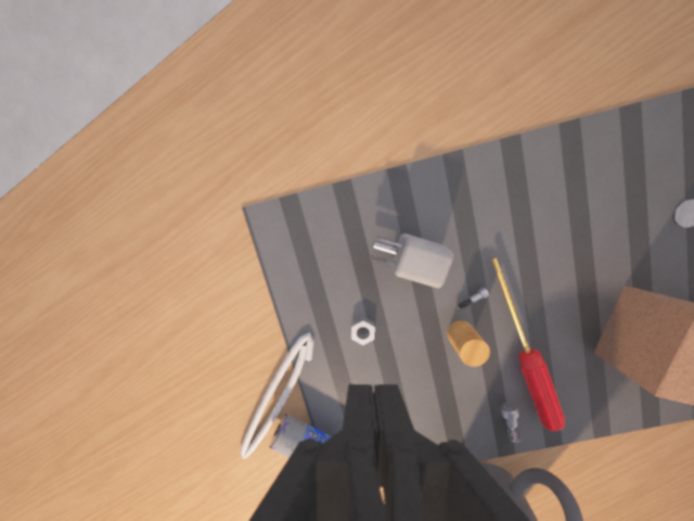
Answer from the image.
Say the depth of point [208, 62]. Answer in cm. Answer: 21.1 cm.
What distance is the bolt at [474, 297] from the camera at? Answer in cm. Answer: 23.4 cm.
Now find how far the screwdriver at [535, 371] is from the plug at [416, 259]. Answer in cm. Answer: 12.4 cm.
Depth estimate for the battery at [293, 434], please. Answer in cm. Answer: 24.4 cm.
Estimate the distance from the camera to the screwdriver at [535, 371]. Answer in cm. Answer: 23.6 cm.
Calculate the distance from the battery at [293, 434] to the nut at [362, 338]. Answer in cm. Answer: 8.7 cm.
Guess how far the plug at [416, 259] is from the lens. Answer in cm. Answer: 20.4 cm.
